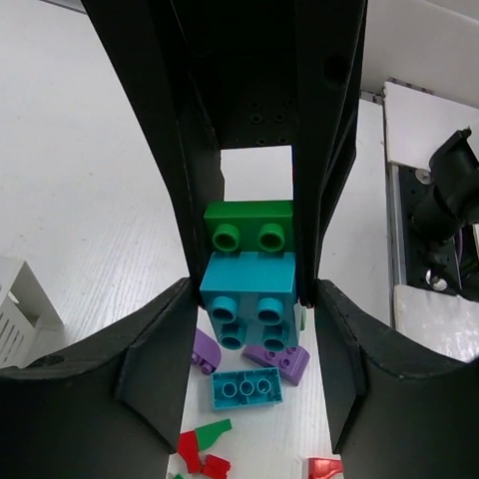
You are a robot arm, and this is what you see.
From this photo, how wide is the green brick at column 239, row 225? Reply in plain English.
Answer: A gripper closing on the green brick at column 239, row 225 needs an opening of about 17 millimeters.
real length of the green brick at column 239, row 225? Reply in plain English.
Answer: Judging from the image, the green brick at column 239, row 225 is about 30 millimeters long.
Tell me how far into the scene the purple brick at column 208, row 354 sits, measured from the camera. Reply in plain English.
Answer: From the lens, the purple brick at column 208, row 354 is about 352 millimeters away.
